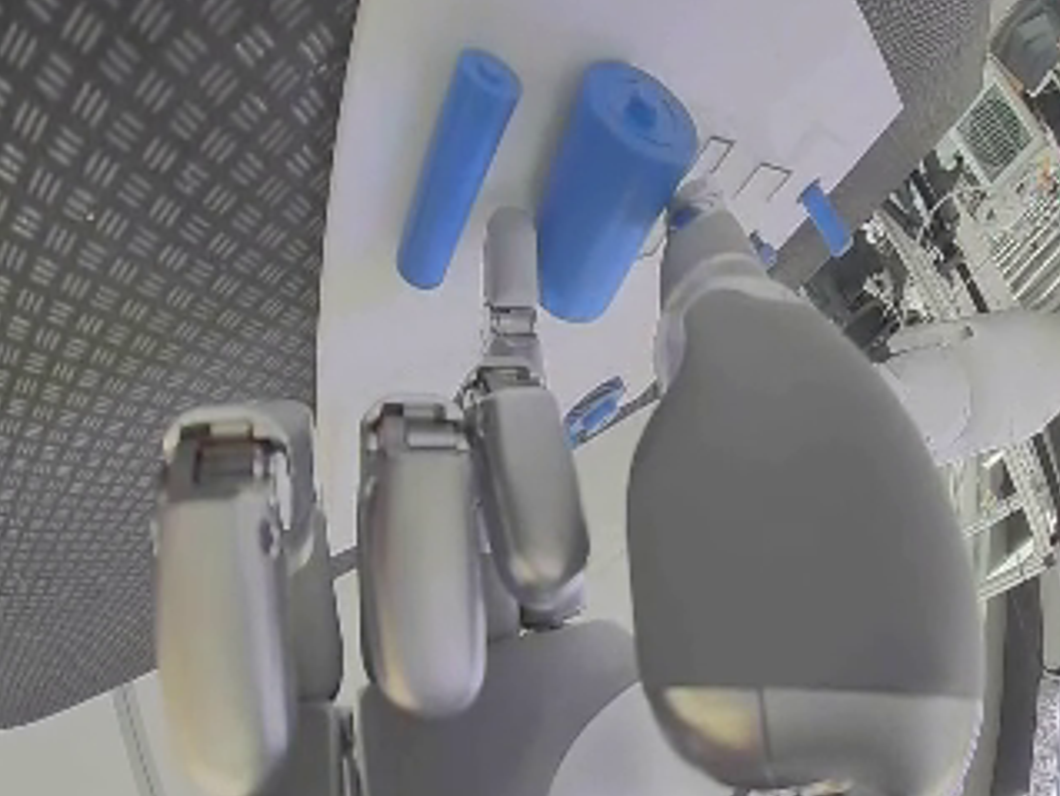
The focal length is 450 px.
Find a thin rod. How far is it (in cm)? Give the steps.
Pixel: (455, 164)
Edges: (417, 287), (494, 57)
Size in pixels = sqrt((494 - 417)^2 + (287 - 57)^2) = 243 px
Actual size ≈ 5.0 cm
Distance from the camera = focal length * actual size / size in pixels = 450 * 5.0 / 243 = 9.3 cm
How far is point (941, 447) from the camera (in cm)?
33.1
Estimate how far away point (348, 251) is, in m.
0.108
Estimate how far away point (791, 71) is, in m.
0.162
